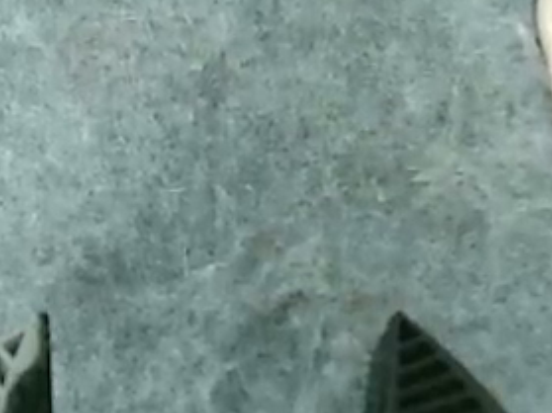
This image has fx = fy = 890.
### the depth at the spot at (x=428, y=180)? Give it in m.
Looks like 0.169 m.

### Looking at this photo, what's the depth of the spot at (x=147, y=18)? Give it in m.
It's roughly 0.168 m from the lens.

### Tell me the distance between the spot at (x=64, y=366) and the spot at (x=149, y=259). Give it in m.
They're about 0.025 m apart.

